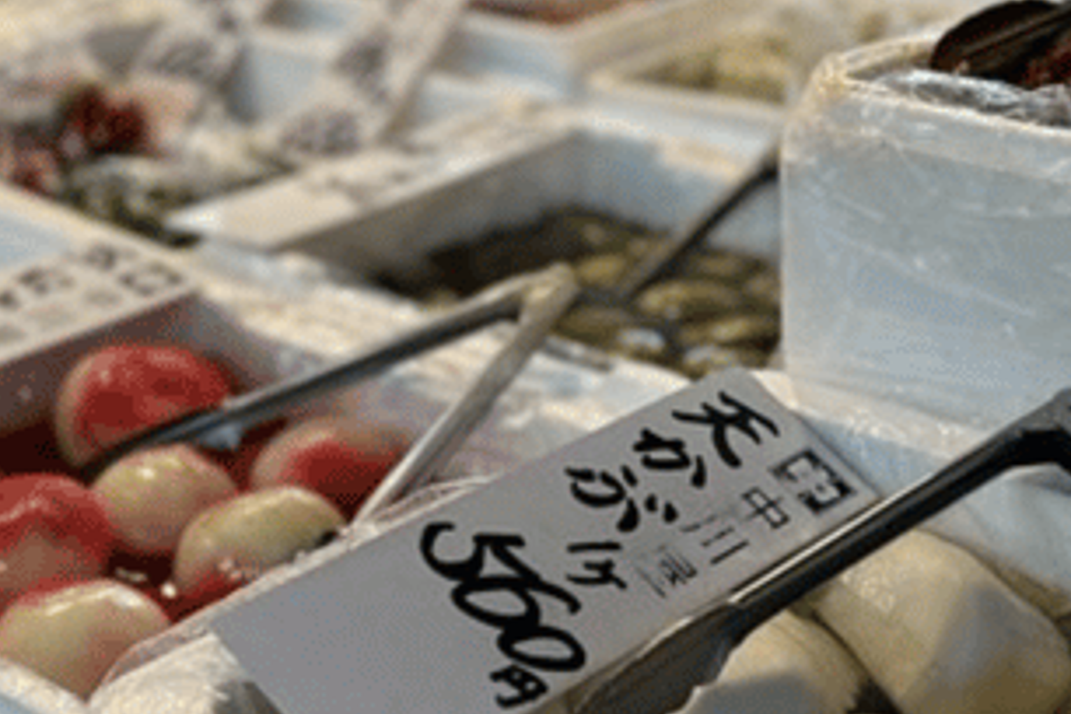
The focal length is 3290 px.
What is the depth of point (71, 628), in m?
0.95
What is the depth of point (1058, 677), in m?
0.89
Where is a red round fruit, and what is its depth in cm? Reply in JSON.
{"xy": [12, 544], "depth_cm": 101.4}
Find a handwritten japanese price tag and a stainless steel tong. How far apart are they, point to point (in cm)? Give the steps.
Handwritten japanese price tag: pixel (533, 582), depth ≈ 86.5 cm
Stainless steel tong: pixel (862, 537), depth ≈ 84.5 cm
Offset across the image ≈ 8.7 cm
Depth offset = 86.5 - 84.5 = 2.0 cm
Distance = √(offset across the image² + depth offset²) = √(8.7² + 2.0²) = 8.9 cm
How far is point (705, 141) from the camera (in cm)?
142.4
